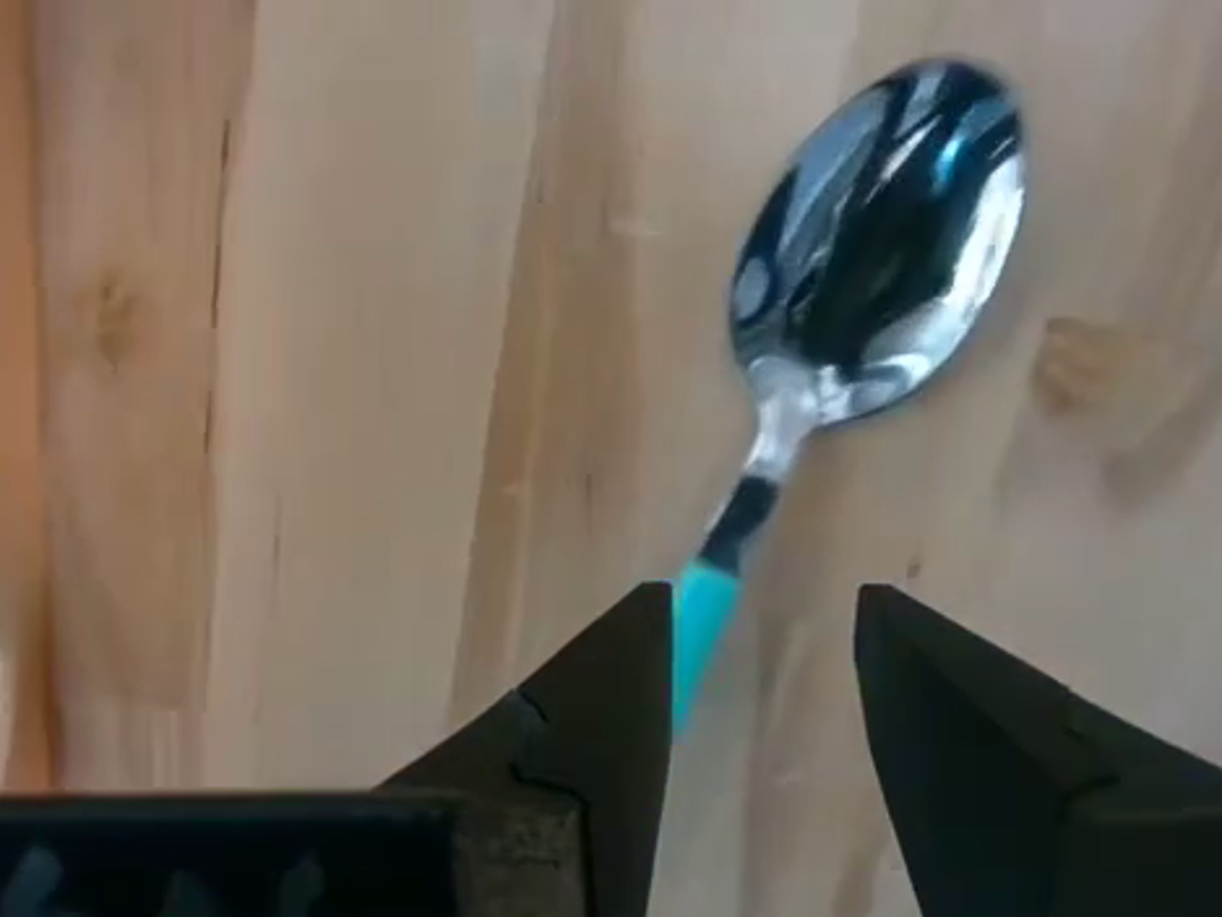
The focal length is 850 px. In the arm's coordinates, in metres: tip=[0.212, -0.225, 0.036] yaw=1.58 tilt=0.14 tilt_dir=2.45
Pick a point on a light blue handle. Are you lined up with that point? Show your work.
Light blue handle: at (702, 590)
Spot straight below the gripper: (728, 527)
Gap right in the picture ~ -0.005 m
Gap up in the picture ~ -0.010 m
Picture right, in the arm's axes = (cos(yaw), sin(yaw)) = (cos(1.58), sin(1.58)) = (-0.009, 1.000)
Picture up, in the arm's axes = (-sin(yaw), cos(yaw)) = (-1.000, -0.009)
Move = gap right * picture right + gap up * picture up = -0.005 * (-0.009, 1.000) + (-0.010) * (-1.000, -0.009) = (0.010, -0.005) m
New position = tip + move = (0.212, -0.225) + (0.010, -0.005) = (0.222, -0.230) m
Distance to move = sqrt(0.010**2 + (-0.005)**2) = 0.011 m
Lined up (within 0.02 m)? 0.011 < 0.02, so yes
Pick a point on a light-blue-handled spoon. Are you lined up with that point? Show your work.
Light-blue-handled spoon: at (881, 233)
Spot straight below the gripper: (728, 527)
Gap right in the picture ~ 0.021 m
Gap up in the picture ~ 0.049 m
Picture right, in the arm's axes = (cos(yaw), sin(yaw)) = (cos(1.58), sin(1.58)) = (-0.009, 1.000)
Picture up, in the arm's axes = (-sin(yaw), cos(yaw)) = (-1.000, -0.009)
Move = gap right * picture right + gap up * picture up = 0.021 * (-0.009, 1.000) + 0.049 * (-1.000, -0.009) = (-0.049, 0.021) m
New position = tip + move = (0.212, -0.225) + (-0.049, 0.021) = (0.163, -0.204) m
Distance to move = sqrt((-0.049)**2 + 0.021**2) = 0.053 m
Lined up (within 0.02 m)? 0.053 >= 0.02, so no
